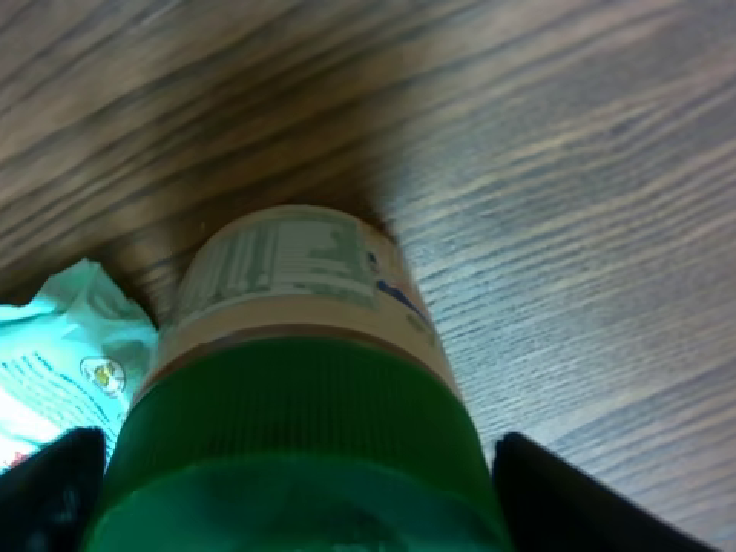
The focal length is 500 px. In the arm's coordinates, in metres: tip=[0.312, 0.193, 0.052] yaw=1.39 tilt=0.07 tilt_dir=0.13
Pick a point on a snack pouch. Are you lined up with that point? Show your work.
Snack pouch: at (23, 373)
Going straight down, the gripper lands at: (297, 297)
Error right in the picture ≈ -0.068 m
Error up in the picture ≈ -0.005 m
Picture right, in the arm's axes = (cos(yaw), sin(yaw)) = (cos(1.39), sin(1.39)) = (0.180, 0.984)
Picture up, in the arm's axes = (-sin(yaw), cos(yaw)) = (-0.984, 0.180)
Move = error right × picture right + error up × picture up = -0.068 × (0.180, 0.984) + (-0.005) × (-0.984, 0.180) = (-0.007, -0.068) m
New position = tip + move = (0.312, 0.193) + (-0.007, -0.068) = (0.305, 0.125) m
Distance to move = √((-0.007)² + (-0.068)²) = 0.068 m
Lined up (within 0.02 m)? 0.068 ≥ 0.02, so no
